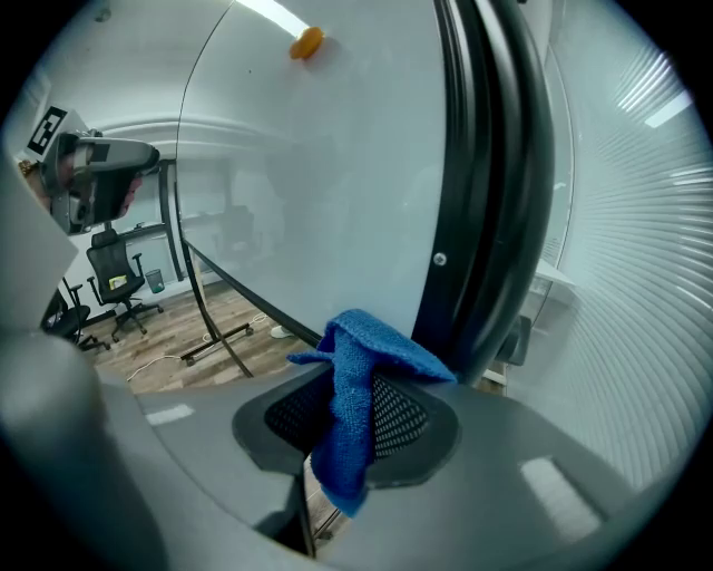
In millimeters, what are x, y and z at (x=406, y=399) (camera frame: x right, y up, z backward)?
(23, -53, -66)

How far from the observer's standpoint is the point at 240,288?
0.817 ft

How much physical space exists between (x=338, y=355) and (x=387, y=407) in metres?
0.041

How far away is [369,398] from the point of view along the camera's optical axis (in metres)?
0.090

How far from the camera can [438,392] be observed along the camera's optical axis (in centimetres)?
6.5

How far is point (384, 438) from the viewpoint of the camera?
0.240ft

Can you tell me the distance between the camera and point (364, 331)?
99mm

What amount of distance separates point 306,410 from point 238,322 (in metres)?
1.585

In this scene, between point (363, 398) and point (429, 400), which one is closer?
point (429, 400)

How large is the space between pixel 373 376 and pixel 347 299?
0.167 ft

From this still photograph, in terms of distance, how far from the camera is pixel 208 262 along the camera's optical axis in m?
0.361

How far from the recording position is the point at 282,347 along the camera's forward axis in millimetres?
1111

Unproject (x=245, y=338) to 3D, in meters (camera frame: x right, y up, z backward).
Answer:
(-0.849, -0.426, -1.125)

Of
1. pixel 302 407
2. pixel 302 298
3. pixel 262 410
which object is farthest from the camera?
pixel 302 298

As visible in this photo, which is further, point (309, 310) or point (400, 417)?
point (309, 310)

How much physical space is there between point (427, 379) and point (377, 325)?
4.3 centimetres

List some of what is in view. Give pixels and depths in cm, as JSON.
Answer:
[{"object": "cloth", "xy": [359, 385], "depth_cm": 9.1}]

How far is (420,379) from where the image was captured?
0.081 m
